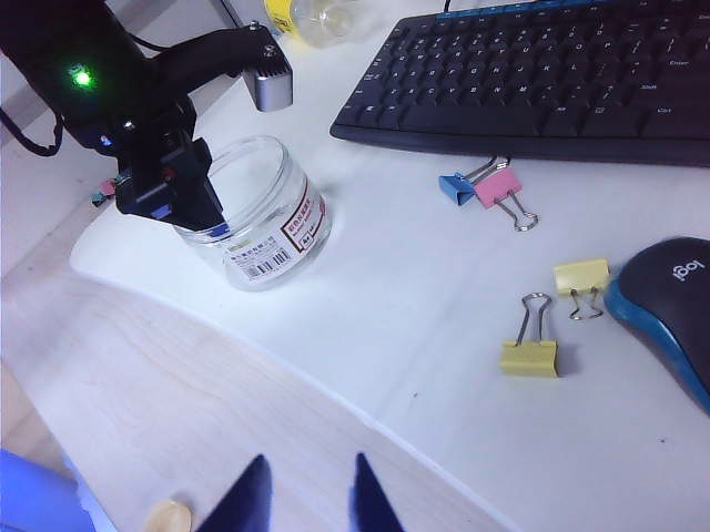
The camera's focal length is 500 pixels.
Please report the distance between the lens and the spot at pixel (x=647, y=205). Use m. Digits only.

0.277

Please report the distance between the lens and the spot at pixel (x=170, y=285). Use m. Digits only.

0.433

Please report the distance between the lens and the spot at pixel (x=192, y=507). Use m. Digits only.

0.353

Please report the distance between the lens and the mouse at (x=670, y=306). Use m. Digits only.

0.202

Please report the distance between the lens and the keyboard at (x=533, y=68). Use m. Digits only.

0.352

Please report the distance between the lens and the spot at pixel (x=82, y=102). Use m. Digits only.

0.263

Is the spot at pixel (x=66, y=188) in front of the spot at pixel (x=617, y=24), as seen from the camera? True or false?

False

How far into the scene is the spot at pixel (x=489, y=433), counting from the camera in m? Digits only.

0.237

